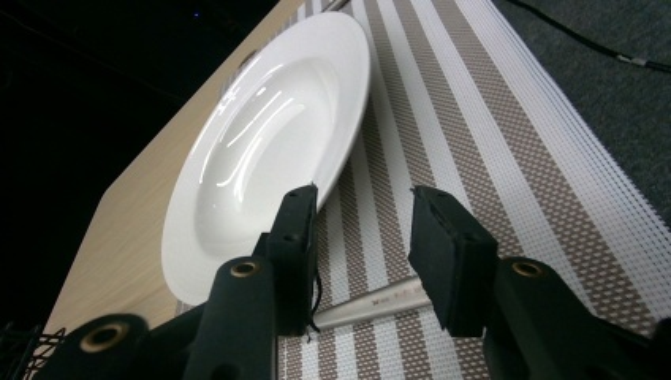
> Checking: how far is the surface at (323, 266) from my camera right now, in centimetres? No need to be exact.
19 centimetres.
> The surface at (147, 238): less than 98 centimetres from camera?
Yep.
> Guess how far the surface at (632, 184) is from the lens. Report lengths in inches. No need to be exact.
4 inches.
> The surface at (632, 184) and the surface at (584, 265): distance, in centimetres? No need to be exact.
3 centimetres.
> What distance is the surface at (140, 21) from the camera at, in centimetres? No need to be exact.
178 centimetres.
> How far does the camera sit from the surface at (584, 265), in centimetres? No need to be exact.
11 centimetres.
